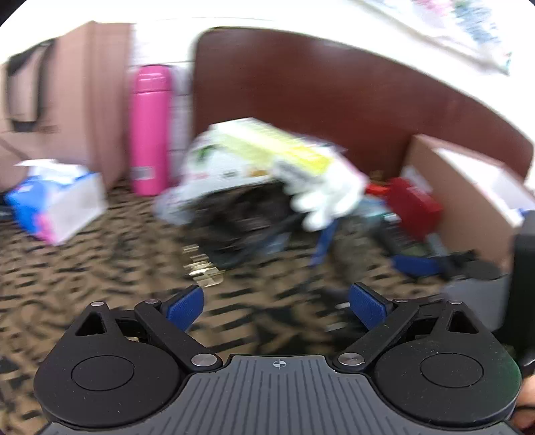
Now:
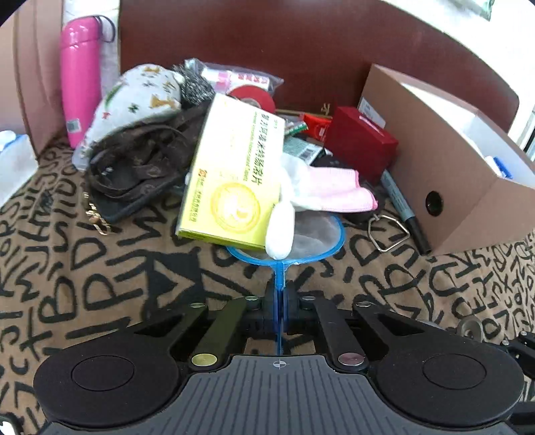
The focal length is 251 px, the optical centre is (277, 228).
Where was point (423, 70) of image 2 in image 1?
[457, 134]
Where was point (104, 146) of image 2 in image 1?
[202, 204]
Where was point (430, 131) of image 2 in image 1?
[468, 199]
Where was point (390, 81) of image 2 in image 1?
[433, 152]
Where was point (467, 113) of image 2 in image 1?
[493, 170]
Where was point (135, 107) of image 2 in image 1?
[236, 173]
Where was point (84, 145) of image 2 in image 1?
[177, 199]
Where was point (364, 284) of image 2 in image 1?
hidden
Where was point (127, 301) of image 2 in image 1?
[233, 348]
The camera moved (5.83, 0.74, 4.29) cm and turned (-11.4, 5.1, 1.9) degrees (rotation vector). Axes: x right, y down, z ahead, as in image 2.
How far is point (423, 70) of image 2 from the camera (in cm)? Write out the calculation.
In image 1: (457, 134)
Lens distortion: too large to triangulate
Depth by eye ≈ 31.5 cm
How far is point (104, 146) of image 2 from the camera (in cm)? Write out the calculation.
In image 1: (202, 204)
Lens distortion: too large to triangulate
Depth by eye ≈ 17.2 cm
